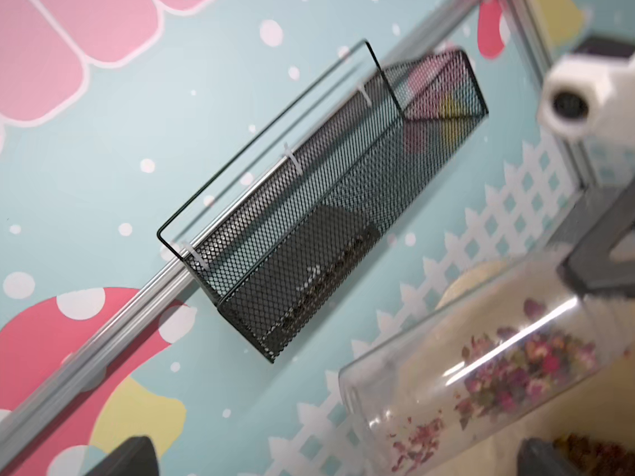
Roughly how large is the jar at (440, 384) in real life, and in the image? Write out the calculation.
Real size ≈ 10.7 cm
Edges: (358, 435), (585, 296)
Size in the image = √((585 − 358)² + (435 − 296)²) = 266 px
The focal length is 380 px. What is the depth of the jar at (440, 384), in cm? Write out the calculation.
Distance = focal length × real size ÷ size in the image = 380 × 10.7 ÷ 266 = 15.3 cm
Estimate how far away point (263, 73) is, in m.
0.51
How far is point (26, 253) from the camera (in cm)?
40.7
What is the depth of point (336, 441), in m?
0.60
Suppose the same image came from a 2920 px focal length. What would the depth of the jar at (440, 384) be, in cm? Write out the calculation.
Distance = focal length × real size ÷ size in the image = 2920 × 10.7 ÷ 266 = 117.5 cm
